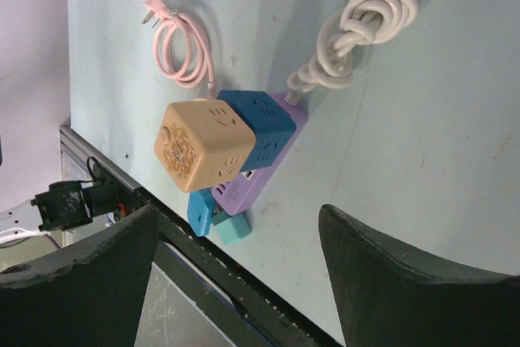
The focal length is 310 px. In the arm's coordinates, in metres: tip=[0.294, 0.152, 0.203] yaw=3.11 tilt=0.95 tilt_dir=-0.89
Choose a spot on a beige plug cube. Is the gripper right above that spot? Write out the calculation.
Beige plug cube: at (205, 141)
Spot straight below the gripper: (382, 157)
Offset right in the picture ≈ -0.073 m
Offset up in the picture ≈ 0.024 m
Picture right, in the arm's axes = (cos(yaw), sin(yaw)) = (cos(3.11), sin(3.11)) = (-1.000, 0.032)
Picture up, in the arm's axes = (-sin(yaw), cos(yaw)) = (-0.032, -1.000)
Move = offset right × picture right + offset up × picture up = -0.073 × (-1.000, 0.032) + 0.024 × (-0.032, -1.000) = (0.072, -0.026) m
New position = tip + move = (0.294, 0.152) + (0.072, -0.026) = (0.366, 0.126) m
Length of the move = √(0.072² + (-0.026)²) = 0.077 m
Lined up (within 0.02 m)? 0.077 ≥ 0.02, so no
